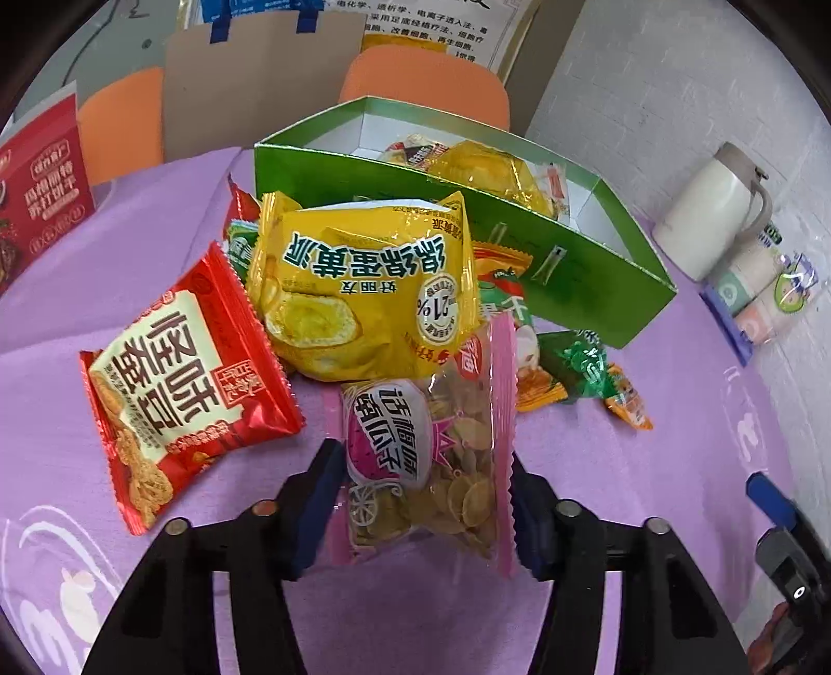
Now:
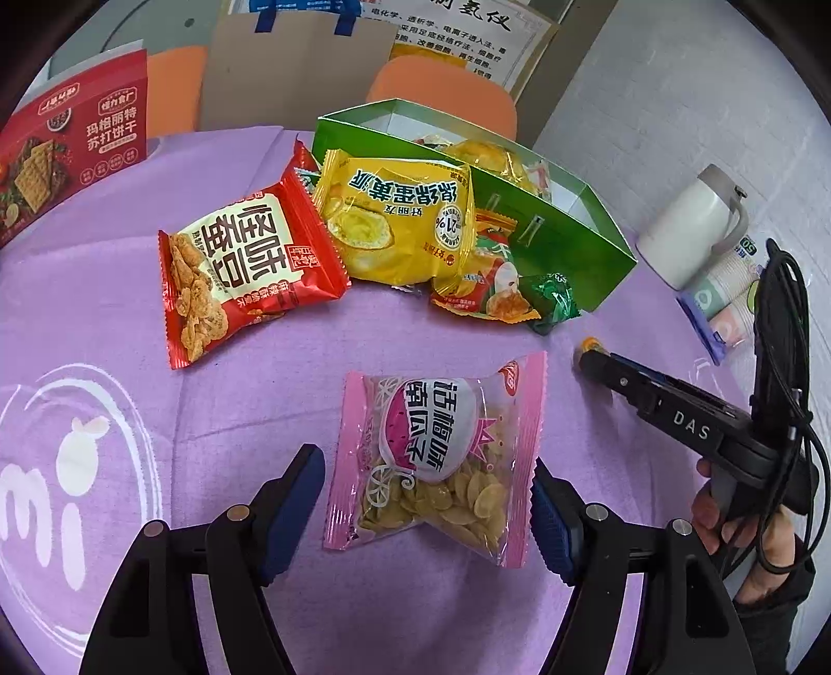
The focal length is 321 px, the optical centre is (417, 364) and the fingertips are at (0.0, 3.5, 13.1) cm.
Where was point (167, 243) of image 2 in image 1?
[92, 371]
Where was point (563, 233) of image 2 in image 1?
[589, 266]
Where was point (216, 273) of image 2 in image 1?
[144, 415]
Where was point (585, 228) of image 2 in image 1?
[617, 257]
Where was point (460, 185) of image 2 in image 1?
[449, 237]
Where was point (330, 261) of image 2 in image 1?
[274, 384]
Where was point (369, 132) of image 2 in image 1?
[321, 156]
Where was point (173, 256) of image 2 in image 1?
[97, 393]
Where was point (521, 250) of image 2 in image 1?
[537, 287]
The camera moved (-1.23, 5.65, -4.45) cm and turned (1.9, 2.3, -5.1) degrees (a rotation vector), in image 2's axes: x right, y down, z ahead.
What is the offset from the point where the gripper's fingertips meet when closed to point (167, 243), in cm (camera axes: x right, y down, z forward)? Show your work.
Same point in image 1: (92, 371)
Lens distortion: too large to triangulate
Depth ≈ 12.3 cm
Right of the camera ≈ -13.4 cm
Down from the camera ≈ -6.5 cm
Offset = (right, down, depth) - fingertips = (-13.4, -6.5, 12.3) - (0.0, 3.5, 13.1) = (-13.4, -10.0, -0.8) cm
If I closed now, would that point be between the fingertips? no
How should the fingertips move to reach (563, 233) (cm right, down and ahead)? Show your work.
Same point in image 1: (589, 266)
Lens distortion: too large to triangulate
Depth ≈ 21.0 cm
Right of the camera ≈ 11.0 cm
Down from the camera ≈ -9.9 cm
Offset = (right, down, depth) - fingertips = (11.0, -9.9, 21.0) - (0.0, 3.5, 13.1) = (11.0, -13.4, 7.9) cm
If I closed now, would that point be between the fingertips? no
